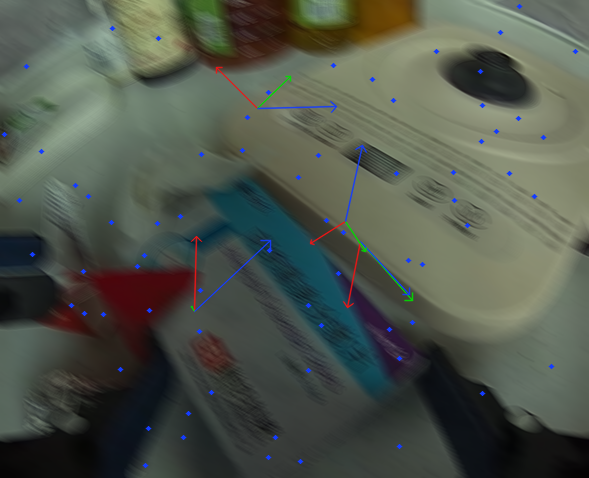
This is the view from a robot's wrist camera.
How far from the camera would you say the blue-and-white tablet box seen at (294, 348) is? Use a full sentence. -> From the viewpoint of this photo, the blue-and-white tablet box seen at (294, 348) is 10.3 cm away.
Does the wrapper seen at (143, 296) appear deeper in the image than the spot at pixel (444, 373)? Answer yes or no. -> yes
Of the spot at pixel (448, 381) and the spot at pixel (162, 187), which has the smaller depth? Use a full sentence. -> Of the spot at pixel (448, 381) and the spot at pixel (162, 187), the one in front from the camera's view is the spot at pixel (448, 381).
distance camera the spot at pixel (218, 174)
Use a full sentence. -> The picture puts the spot at pixel (218, 174) at a depth of 13.7 cm.
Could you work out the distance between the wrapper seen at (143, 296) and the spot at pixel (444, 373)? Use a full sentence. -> The vector from the wrapper seen at (143, 296) to the spot at pixel (444, 373) has a length of 9.9 cm.
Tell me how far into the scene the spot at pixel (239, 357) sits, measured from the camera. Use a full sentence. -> The distance between the lens and the spot at pixel (239, 357) is 10.2 cm.
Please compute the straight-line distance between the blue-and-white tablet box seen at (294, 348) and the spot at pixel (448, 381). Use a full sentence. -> The segment joining the blue-and-white tablet box seen at (294, 348) and the spot at pixel (448, 381) has a length of 4.6 cm.
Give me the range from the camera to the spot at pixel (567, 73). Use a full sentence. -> The camera sees the spot at pixel (567, 73) at a depth of 18.0 cm.
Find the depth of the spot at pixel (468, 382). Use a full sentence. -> From the lens, the spot at pixel (468, 382) is about 8.6 cm away.
